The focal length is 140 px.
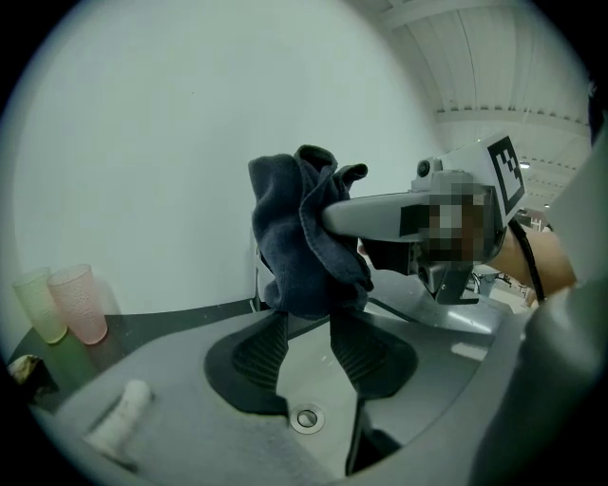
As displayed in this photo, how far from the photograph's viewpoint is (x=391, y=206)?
0.282 feet

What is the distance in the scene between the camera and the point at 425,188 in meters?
0.114

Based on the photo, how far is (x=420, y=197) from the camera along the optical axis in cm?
8.0

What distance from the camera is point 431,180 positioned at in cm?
10.5

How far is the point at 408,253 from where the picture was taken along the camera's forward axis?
0.134 meters

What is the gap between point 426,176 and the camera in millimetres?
114

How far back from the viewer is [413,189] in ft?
0.436

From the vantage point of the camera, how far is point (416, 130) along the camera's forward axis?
28.58 inches
